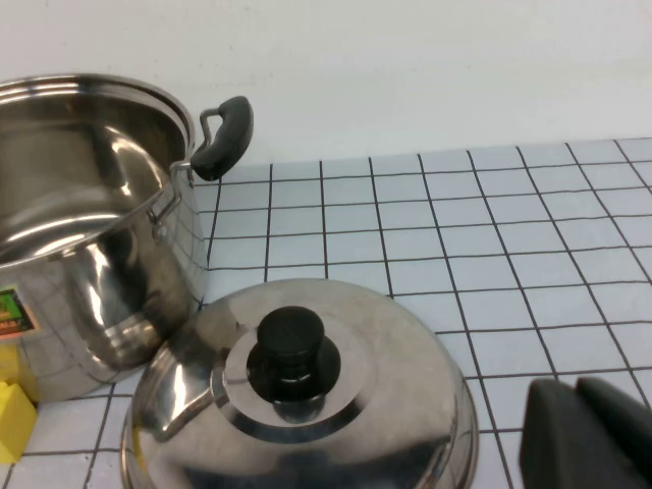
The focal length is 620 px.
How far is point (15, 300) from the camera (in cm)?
32.9
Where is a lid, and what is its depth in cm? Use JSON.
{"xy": [306, 397], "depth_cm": 34.1}
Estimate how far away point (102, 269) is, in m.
0.35
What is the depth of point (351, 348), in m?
0.38
